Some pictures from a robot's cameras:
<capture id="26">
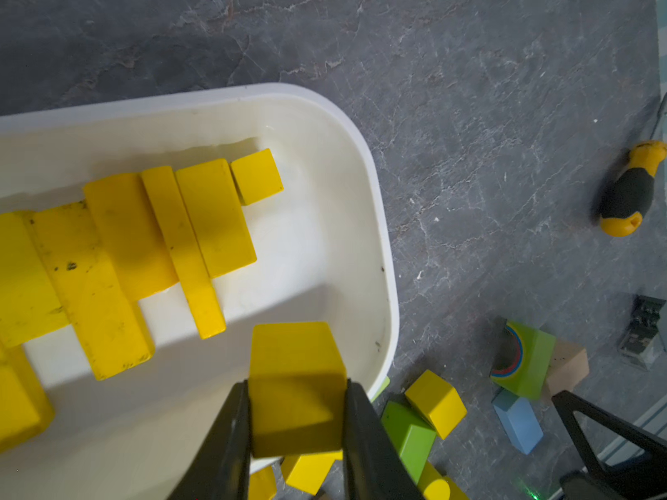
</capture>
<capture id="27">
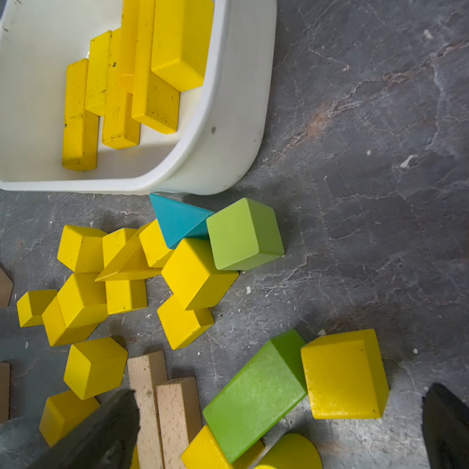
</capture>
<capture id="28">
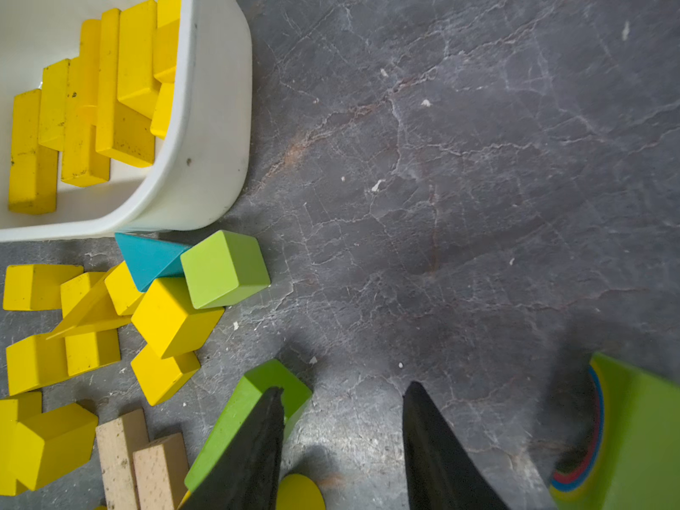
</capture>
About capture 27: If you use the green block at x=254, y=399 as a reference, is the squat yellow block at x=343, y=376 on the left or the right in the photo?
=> right
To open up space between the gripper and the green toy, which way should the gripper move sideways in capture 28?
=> left
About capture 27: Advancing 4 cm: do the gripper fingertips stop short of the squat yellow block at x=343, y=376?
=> no
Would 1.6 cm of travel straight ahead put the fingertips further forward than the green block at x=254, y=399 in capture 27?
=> no
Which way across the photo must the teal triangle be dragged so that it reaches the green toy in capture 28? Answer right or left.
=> right
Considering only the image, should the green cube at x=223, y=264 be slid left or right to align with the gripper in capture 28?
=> right
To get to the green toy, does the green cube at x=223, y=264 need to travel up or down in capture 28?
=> down
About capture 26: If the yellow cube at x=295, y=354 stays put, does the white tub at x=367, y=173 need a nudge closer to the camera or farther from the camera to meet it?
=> closer
